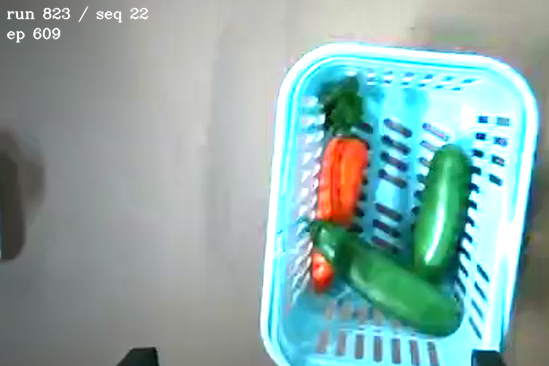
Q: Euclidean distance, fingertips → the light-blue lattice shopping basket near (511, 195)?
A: Something like 30.0 centimetres.
